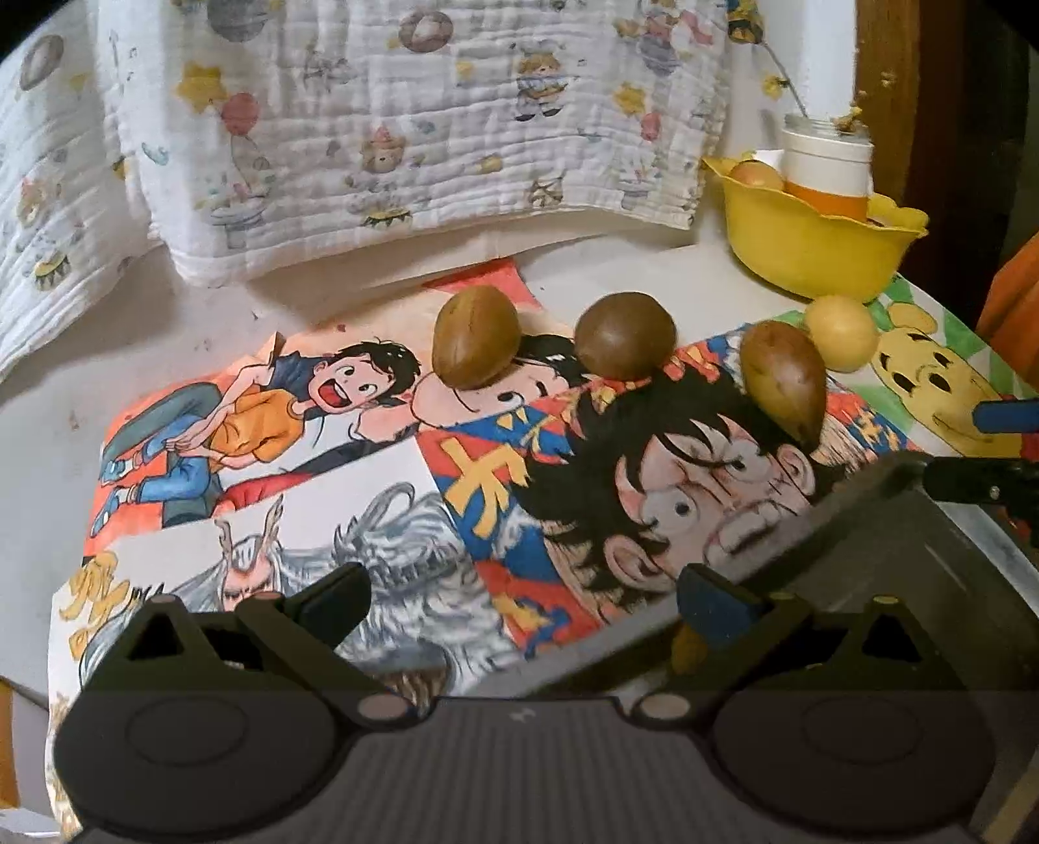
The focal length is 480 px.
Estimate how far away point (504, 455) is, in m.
0.25
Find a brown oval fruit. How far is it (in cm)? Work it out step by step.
Position in the image: (625, 335)
Opposite edges: (596, 302), (652, 371)
Size in the image = sqrt((652 - 596)^2 + (371 - 302)^2) = 89 px
Actual size ≈ 5.3 cm
Distance from the camera = focal length * actual size / size in the image = 480 * 5.3 / 89 = 28.6 cm
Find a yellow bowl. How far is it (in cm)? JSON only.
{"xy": [810, 253], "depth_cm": 30.8}
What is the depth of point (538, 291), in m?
0.38
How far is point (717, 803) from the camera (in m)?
0.04
